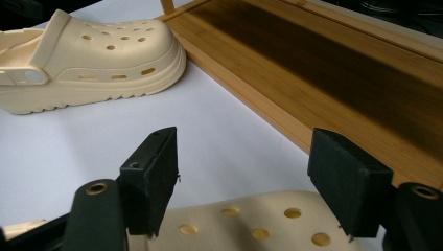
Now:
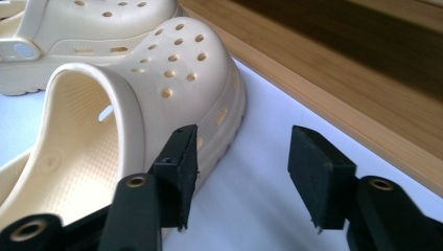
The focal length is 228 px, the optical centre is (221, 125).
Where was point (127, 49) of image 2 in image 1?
[127, 77]
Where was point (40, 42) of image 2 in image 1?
[49, 70]
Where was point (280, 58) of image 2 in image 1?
[263, 89]
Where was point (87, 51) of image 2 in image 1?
[90, 78]
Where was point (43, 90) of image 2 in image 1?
[47, 110]
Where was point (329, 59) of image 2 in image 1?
[306, 91]
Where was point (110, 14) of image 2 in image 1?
[113, 47]
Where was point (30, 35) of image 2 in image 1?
[41, 63]
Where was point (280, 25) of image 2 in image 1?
[265, 58]
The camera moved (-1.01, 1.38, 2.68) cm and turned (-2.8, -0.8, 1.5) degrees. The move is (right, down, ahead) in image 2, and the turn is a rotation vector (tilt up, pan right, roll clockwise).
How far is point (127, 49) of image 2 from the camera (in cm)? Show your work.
Same point in image 1: (127, 77)
Lens distortion: small
Corrected for the turn = (127, 77) rotated by (2.8, 0.8, -1.5) degrees = (128, 68)
Disparity in y = 68 - 49 = 19 px
Pixels from centre = 68 - 125 = -57 px
Depth = (focal length * move down - pixels from centre * move ahead) / disparity = (228 * 1.38 - (-57) * 2.68) / 19 = (314.64 - (-152.76)) / 19 = 467.4 / 19 = 24.6 cm
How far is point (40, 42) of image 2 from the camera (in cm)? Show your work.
Same point in image 1: (49, 70)
Lens distortion: small
Corrected for the turn = (49, 70) rotated by (2.8, 0.8, -1.5) degrees = (50, 63)
Disparity in y = 63 - 42 = 21 px
Pixels from centre = 63 - 125 = -62 px
Depth = (focal length * move down - pixels from centre * move ahead) / disparity = (228 * 1.38 - (-62) * 2.68) / 21 = (314.64 - (-166.16)) / 21 = 480.8 / 21 = 22.9 cm
